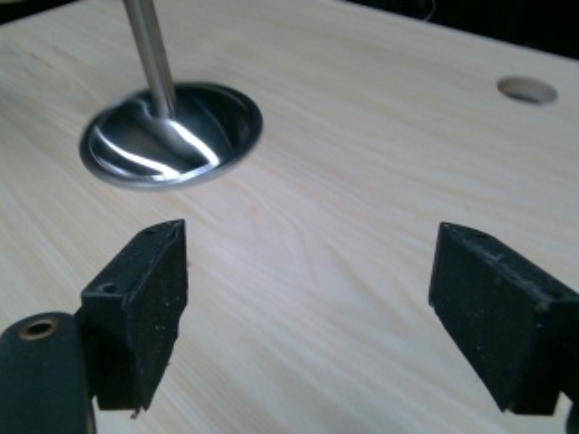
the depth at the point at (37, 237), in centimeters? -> Roughly 24.2 centimeters.
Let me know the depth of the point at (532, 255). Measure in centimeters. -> About 23.2 centimeters from the camera.
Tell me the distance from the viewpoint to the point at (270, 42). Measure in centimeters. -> Around 43.2 centimeters.
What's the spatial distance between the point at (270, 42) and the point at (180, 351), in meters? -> I'd say 0.355 meters.
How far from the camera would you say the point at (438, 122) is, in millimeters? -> Close to 326 millimeters.
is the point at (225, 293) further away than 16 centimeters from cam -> Yes
